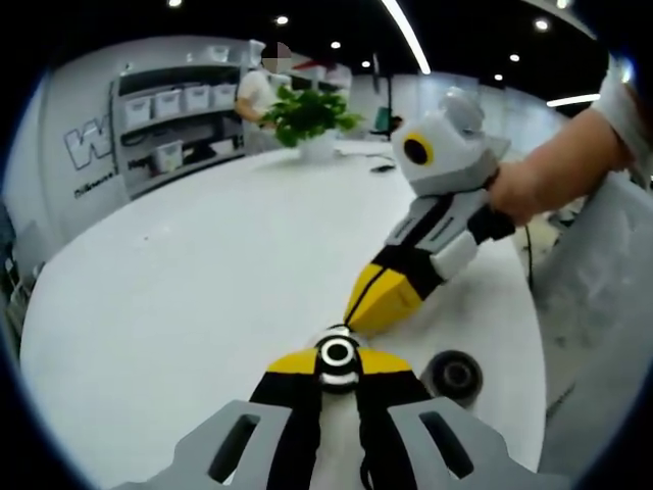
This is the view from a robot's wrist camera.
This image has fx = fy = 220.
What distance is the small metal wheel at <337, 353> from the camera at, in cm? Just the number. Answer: 12.2
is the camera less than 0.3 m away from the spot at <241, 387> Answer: Yes.
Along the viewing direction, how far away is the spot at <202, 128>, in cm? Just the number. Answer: 198.9
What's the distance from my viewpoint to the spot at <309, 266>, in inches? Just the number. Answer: 9.0
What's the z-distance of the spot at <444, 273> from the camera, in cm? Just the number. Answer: 12.1
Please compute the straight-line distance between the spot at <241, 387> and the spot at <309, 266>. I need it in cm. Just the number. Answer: 14.0
